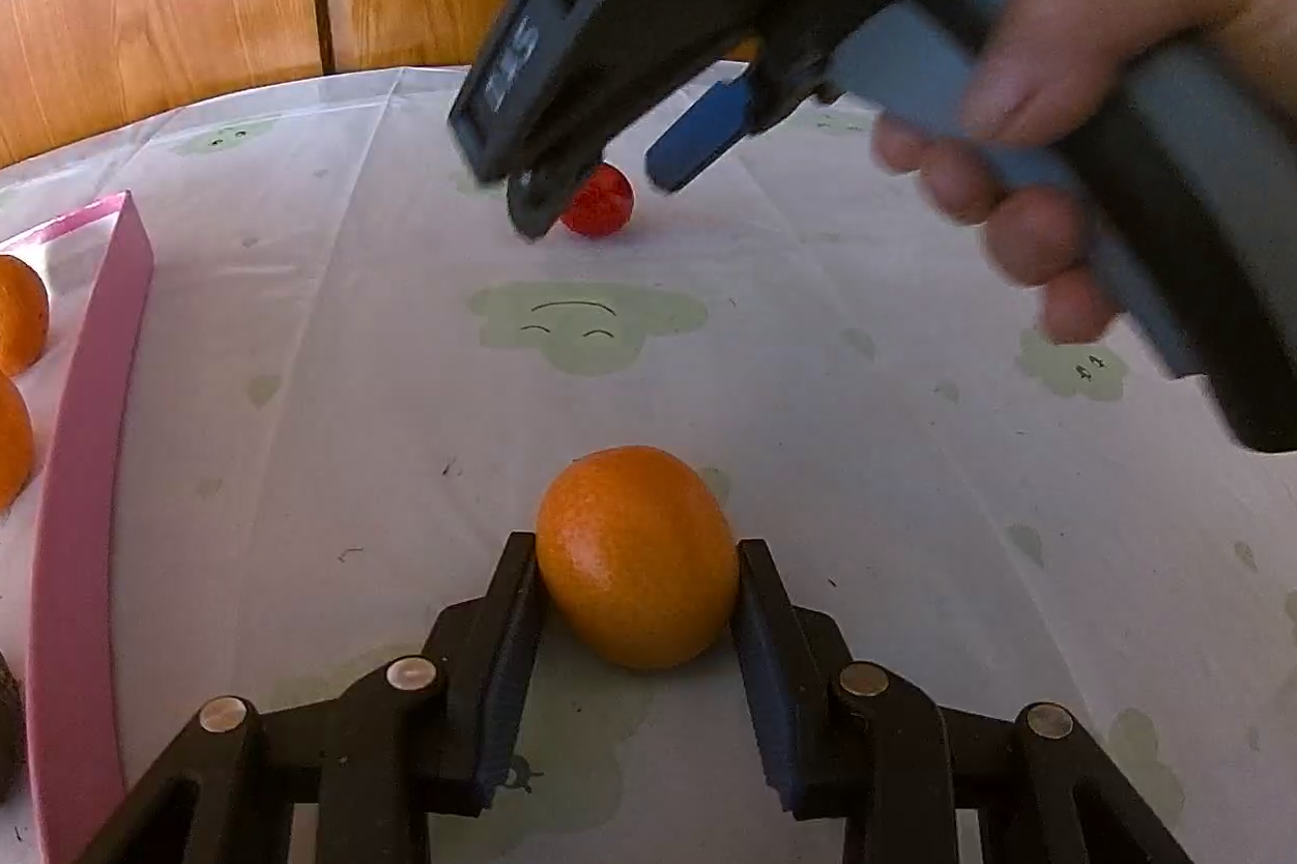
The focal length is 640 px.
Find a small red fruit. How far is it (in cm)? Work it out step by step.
Position in the image: (601, 206)
Endpoints: (580, 235), (626, 177)
Apparent span = √((626 - 580)² + (235 - 177)²) = 74 px
Real span ≈ 2.6 cm
Distance = focal length × real span / apparent span = 640 × 2.6 / 74 = 22.5 cm
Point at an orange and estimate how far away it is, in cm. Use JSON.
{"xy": [636, 552], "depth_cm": 9.7}
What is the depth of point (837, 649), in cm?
8.3
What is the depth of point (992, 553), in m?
0.132
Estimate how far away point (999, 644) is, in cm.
11.4
